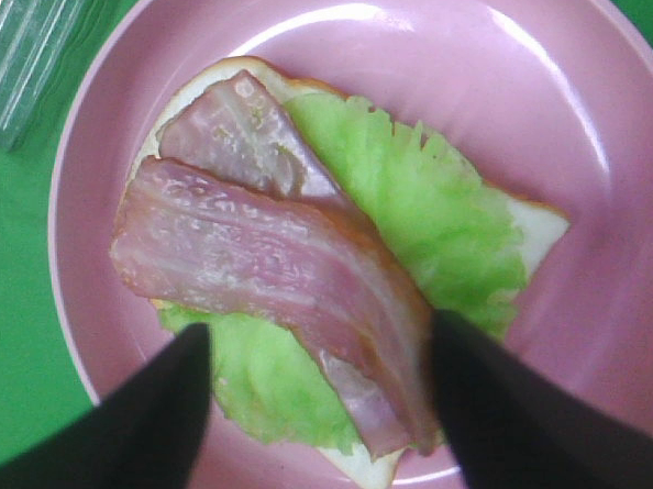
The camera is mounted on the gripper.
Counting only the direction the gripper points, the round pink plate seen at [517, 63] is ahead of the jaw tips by 0.079 metres.
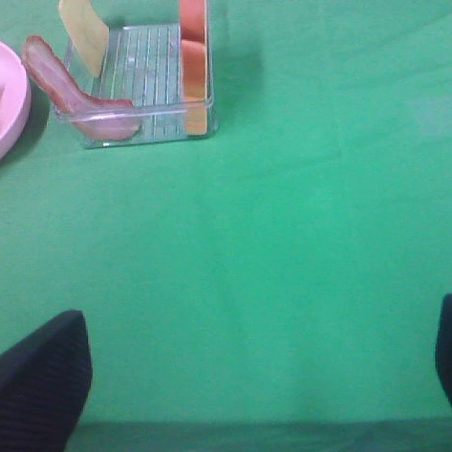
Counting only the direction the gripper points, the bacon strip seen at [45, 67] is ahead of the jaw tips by 0.300 metres.
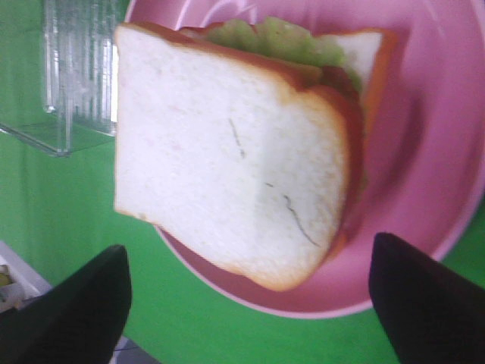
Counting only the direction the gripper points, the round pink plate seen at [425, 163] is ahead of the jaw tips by 0.051 metres.
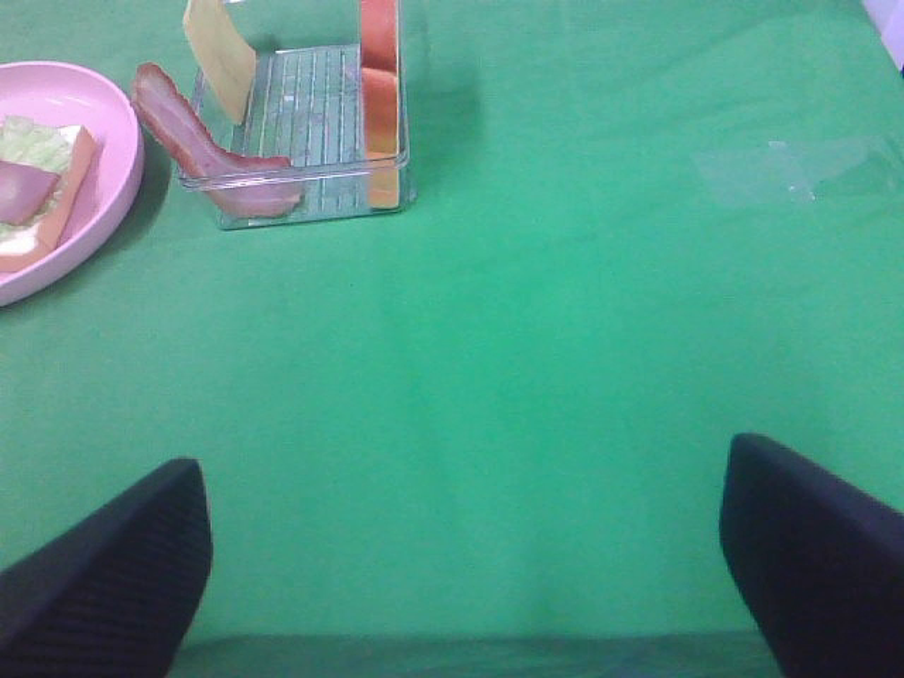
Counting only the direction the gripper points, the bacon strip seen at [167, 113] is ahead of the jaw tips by 0.305 metres.
